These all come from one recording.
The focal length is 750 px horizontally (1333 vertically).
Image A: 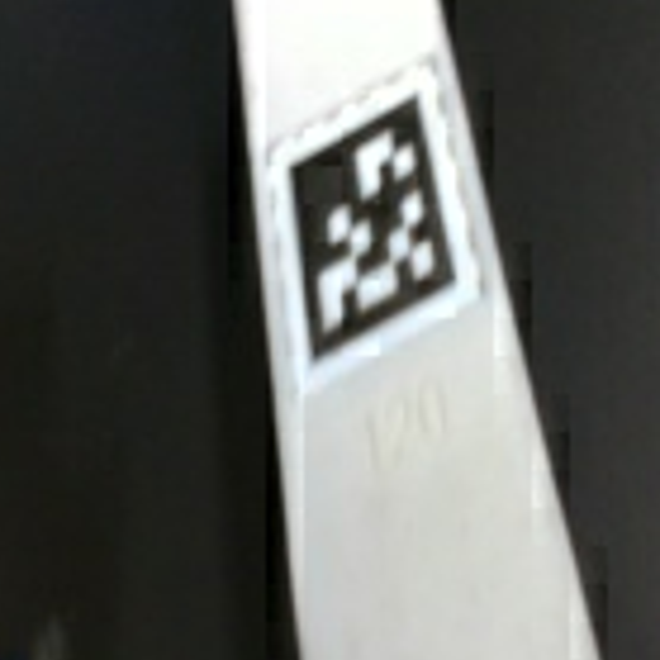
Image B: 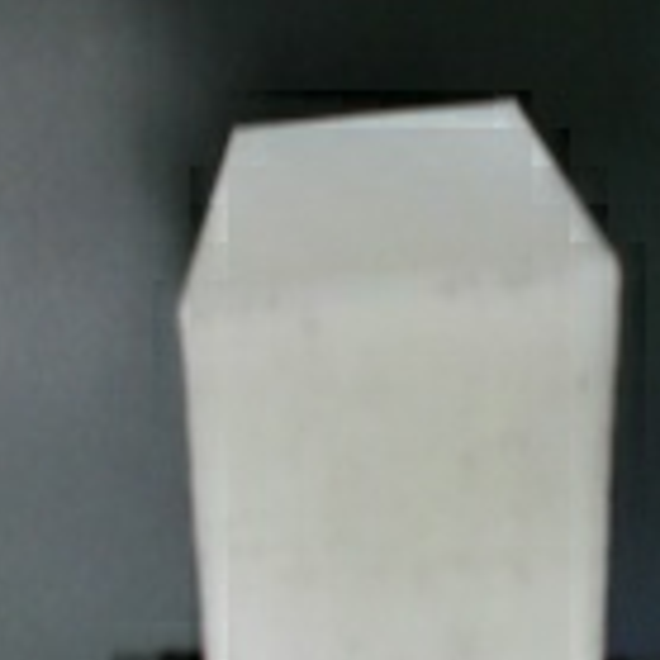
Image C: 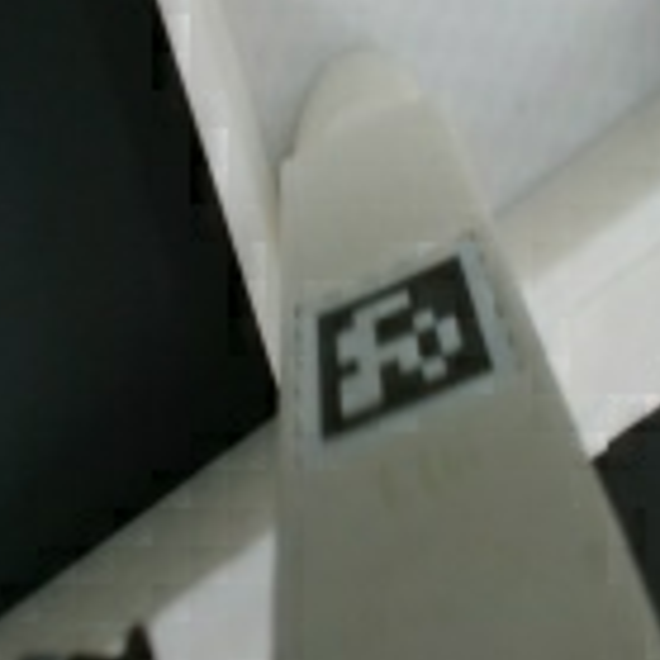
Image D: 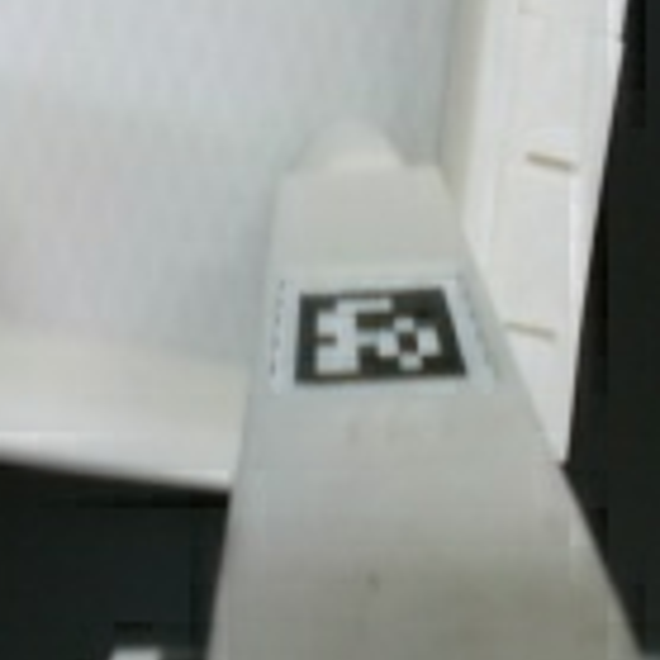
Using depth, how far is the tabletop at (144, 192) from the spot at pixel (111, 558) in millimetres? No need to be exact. 53 millimeters
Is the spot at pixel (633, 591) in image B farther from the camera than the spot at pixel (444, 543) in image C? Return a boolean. true
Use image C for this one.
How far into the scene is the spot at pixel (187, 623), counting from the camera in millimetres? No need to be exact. 166 millimeters
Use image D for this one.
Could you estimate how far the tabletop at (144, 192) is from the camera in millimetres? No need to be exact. 173 millimeters
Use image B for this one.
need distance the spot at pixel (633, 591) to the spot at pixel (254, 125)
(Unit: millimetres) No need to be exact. 85 millimeters
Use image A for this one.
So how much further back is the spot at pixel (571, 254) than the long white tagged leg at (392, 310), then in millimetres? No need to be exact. 32 millimeters
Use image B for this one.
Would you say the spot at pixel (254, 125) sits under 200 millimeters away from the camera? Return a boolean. true
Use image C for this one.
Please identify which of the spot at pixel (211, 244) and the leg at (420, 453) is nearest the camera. the leg at (420, 453)
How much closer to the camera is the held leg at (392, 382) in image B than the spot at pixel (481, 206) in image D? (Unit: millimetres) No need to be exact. 93 millimeters
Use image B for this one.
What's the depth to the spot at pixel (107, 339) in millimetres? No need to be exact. 94 millimeters
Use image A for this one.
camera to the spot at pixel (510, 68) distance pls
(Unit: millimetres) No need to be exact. 144 millimeters
